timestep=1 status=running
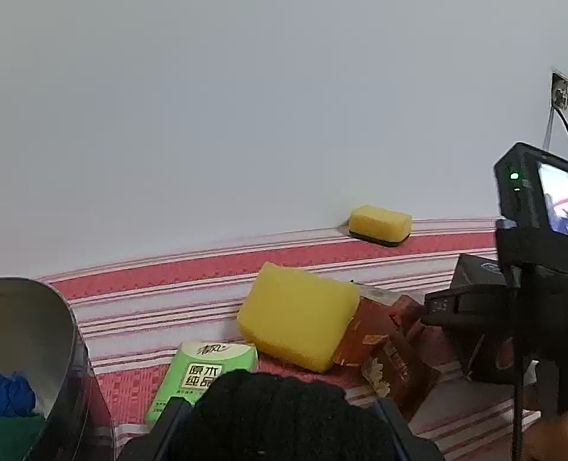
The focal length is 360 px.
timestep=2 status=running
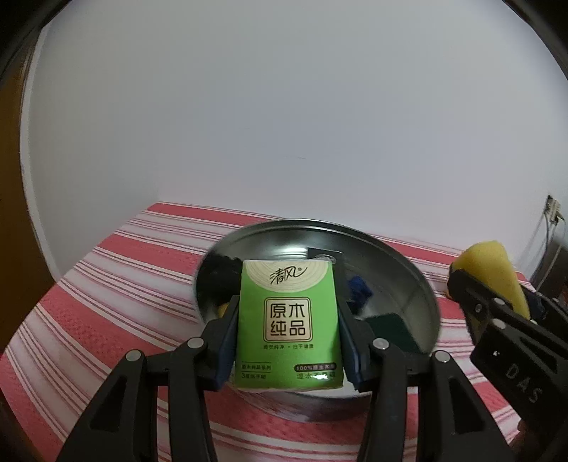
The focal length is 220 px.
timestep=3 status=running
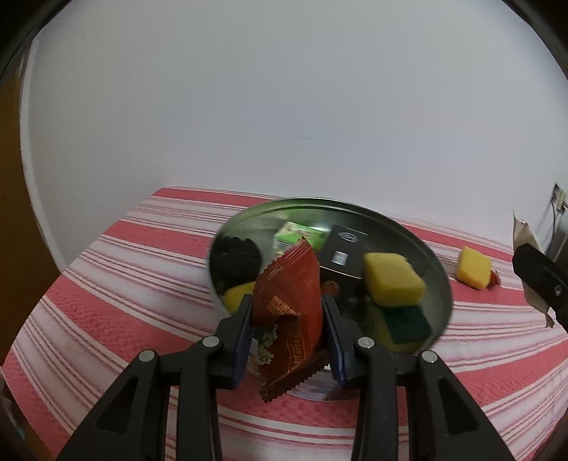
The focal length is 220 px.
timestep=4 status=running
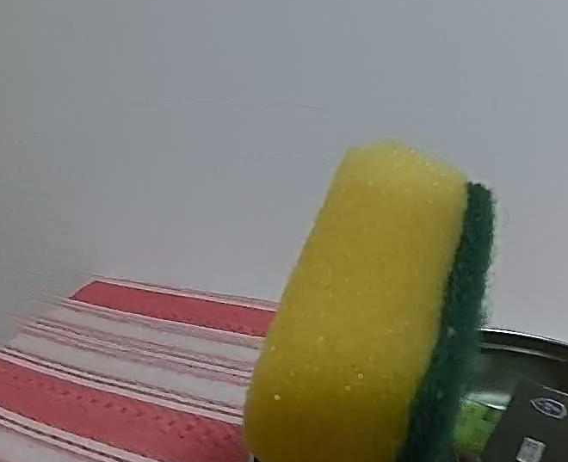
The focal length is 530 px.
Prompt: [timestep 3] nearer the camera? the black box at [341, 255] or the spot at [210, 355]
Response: spot at [210, 355]

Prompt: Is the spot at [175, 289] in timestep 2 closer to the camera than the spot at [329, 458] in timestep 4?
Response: no

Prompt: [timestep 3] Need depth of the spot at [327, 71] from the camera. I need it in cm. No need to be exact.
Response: 29

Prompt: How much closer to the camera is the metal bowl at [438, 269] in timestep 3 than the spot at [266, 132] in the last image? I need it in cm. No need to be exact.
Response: 24

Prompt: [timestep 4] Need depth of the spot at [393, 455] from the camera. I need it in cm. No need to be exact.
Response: 7

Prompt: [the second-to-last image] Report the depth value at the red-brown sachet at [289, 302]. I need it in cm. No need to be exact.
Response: 9

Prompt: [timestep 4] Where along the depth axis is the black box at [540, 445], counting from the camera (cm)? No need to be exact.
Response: 20

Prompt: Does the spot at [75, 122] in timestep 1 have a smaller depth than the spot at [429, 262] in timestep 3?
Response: no

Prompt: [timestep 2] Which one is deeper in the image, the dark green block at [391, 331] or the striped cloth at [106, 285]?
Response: striped cloth

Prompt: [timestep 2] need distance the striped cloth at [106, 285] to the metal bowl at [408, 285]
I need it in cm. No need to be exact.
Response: 39

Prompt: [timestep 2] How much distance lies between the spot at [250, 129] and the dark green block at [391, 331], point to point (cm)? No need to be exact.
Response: 38

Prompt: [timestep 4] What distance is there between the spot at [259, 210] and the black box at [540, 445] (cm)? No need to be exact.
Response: 31

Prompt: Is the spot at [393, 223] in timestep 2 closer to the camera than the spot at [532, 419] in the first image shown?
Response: no

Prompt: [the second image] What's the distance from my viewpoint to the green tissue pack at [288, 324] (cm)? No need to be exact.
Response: 9

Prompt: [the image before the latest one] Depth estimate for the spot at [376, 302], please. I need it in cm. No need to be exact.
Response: 17

